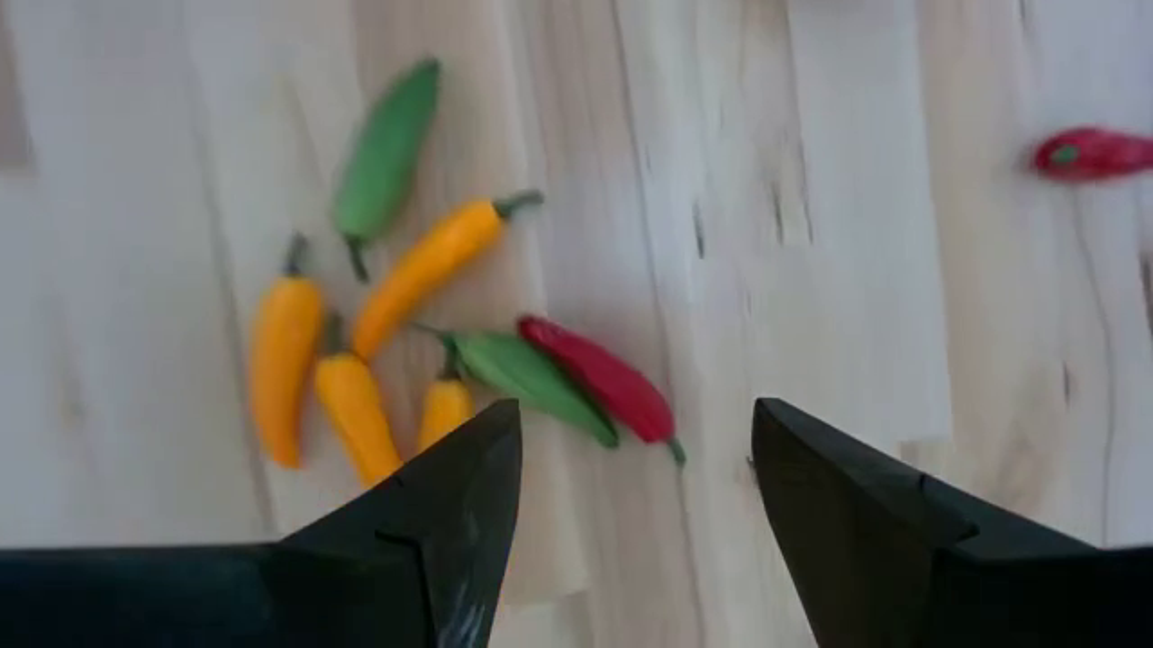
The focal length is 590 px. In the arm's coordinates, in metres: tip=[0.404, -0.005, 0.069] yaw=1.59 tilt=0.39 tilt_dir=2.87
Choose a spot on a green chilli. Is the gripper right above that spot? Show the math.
Green chilli: pixel (373, 189)
Going straight down, the gripper lands at: (595, 394)
Gap right in the image ≈ -0.062 m
Gap up in the image ≈ 0.056 m
Image right, in the arm's axes = (cos(yaw), sin(yaw)) = (cos(1.59), sin(1.59)) = (-0.019, 1.000)
Image up, in the arm's axes = (-sin(yaw), cos(yaw)) = (-1.000, -0.019)
Move = gap right * image right + gap up * image up = -0.062 * (-0.019, 1.000) + 0.056 * (-1.000, -0.019) = (-0.055, -0.063) m
New position = tip + move = (0.404, -0.005) + (-0.055, -0.063) = (0.349, -0.068) m
Distance to move = sqrt((-0.055)^2 + (-0.063)^2) = 0.084 m
Lined up (within 0.02 m)? 0.084 >= 0.02, so no
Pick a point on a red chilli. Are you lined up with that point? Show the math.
Red chilli: pixel (618, 386)
Going straight down, the gripper lands at: (595, 394)
Gap right in the image ≈ 0.007 m
Gap up in the image ≈ 0.002 m
Image right, in the arm's axes = (cos(yaw), sin(yaw)) = (cos(1.59), sin(1.59)) = (-0.019, 1.000)
Image up, in the arm's axes = (-sin(yaw), cos(yaw)) = (-1.000, -0.019)
Move = gap right * image right + gap up * image up = 0.007 * (-0.019, 1.000) + 0.002 * (-1.000, -0.019) = (-0.002, 0.007) m
New position = tip + move = (0.404, -0.005) + (-0.002, 0.007) = (0.402, 0.002) m
Distance to move = sqrt((-0.002)^2 + 0.007^2) = 0.007 m
Lined up (within 0.02 m)? 0.007 < 0.02, so yes
